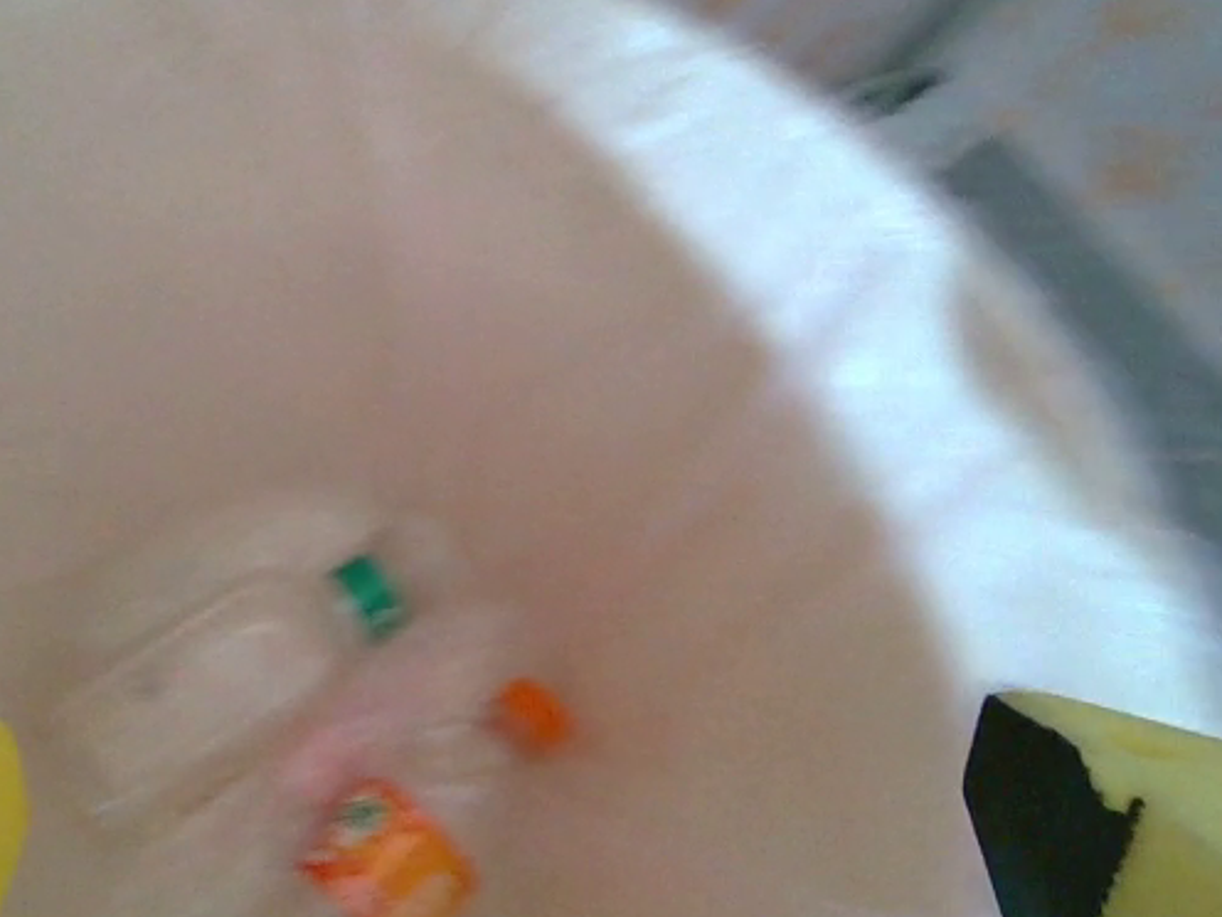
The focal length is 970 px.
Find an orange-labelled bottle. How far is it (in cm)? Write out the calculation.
Pixel: (385, 866)
Edges: (342, 792), (480, 874)
Span in pixels = √((480 - 342)² + (874 - 792)²) = 161 px
Physical span ≈ 5.9 cm
Depth = focal length × physical span / span in pixels = 970 × 5.9 / 161 = 35.5 cm
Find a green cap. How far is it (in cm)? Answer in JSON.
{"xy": [368, 595], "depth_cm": 38.9}
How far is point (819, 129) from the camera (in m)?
0.181
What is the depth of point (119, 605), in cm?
35.6
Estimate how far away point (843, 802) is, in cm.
21.7
